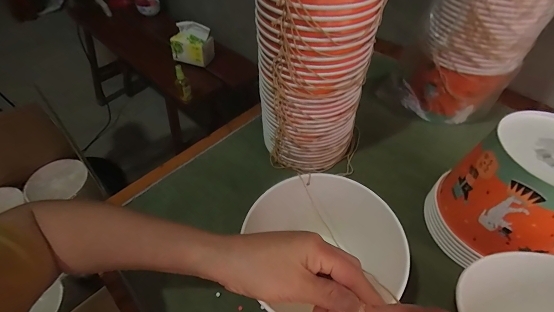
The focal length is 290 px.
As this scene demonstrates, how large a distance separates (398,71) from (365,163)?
214 mm

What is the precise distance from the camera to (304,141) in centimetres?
46.5

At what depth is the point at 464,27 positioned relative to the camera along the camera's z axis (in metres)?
0.44

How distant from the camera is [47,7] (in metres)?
2.05

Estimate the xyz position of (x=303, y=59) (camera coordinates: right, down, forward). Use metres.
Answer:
(0.033, -0.121, 0.357)

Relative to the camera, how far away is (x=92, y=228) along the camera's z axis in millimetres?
265

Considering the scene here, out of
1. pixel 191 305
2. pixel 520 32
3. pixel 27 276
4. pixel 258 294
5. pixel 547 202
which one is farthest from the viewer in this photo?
pixel 520 32

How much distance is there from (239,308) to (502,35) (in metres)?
0.54

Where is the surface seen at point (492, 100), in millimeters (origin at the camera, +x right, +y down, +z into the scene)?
(410, -106, 543)

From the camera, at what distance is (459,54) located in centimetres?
47.2

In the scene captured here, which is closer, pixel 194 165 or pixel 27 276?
pixel 27 276

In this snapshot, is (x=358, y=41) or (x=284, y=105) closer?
(x=358, y=41)

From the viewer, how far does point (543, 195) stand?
29.1 cm

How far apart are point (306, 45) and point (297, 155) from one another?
0.664 feet

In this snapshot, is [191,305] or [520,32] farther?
[520,32]

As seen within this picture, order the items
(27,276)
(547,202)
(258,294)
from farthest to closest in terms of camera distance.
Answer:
1. (547,202)
2. (27,276)
3. (258,294)

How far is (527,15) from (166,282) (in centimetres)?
61.5

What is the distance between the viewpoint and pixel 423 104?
573 millimetres

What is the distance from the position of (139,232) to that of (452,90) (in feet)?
1.79

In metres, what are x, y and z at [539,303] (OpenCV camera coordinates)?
(0.268, 0.150, 0.291)

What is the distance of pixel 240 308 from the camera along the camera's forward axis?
0.37 meters

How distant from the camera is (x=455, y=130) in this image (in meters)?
0.56

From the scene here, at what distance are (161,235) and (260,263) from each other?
9.1 cm
